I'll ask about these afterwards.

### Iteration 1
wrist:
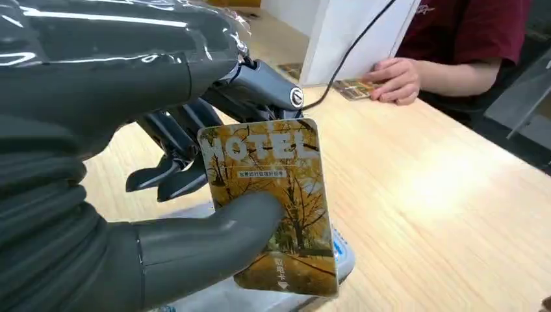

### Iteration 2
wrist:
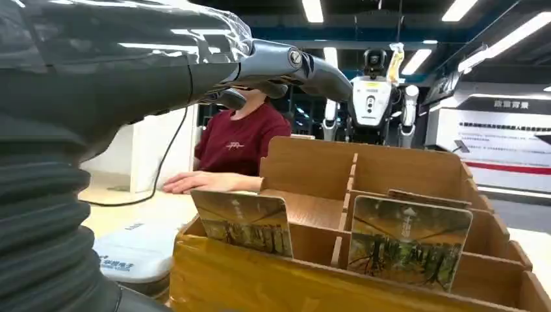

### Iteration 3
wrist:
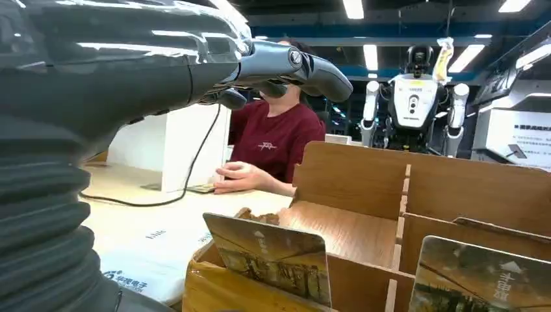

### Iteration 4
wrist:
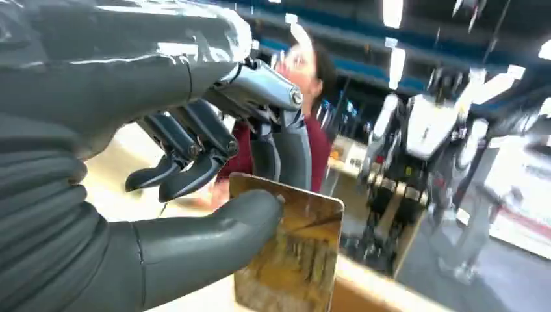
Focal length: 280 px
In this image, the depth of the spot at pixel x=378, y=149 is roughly 192.7 centimeters.
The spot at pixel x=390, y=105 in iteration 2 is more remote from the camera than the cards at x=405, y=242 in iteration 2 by 180.1 centimeters.
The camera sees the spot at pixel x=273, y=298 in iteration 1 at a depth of 15.2 centimeters.
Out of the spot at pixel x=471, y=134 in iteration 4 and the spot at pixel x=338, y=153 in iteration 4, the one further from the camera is the spot at pixel x=338, y=153 in iteration 4.
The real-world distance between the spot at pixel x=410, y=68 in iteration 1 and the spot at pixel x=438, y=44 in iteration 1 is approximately 25.5 centimeters.
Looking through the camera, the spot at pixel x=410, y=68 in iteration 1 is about 45.9 centimeters away.
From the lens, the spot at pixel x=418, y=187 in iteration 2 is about 27.2 centimeters away.
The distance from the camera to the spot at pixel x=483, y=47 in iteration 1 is 54.7 centimeters.
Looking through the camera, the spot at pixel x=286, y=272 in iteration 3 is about 12.3 centimeters away.
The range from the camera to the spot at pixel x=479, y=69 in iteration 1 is 55.8 centimeters.
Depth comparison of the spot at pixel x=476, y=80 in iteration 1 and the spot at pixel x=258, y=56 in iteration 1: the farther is the spot at pixel x=476, y=80 in iteration 1.
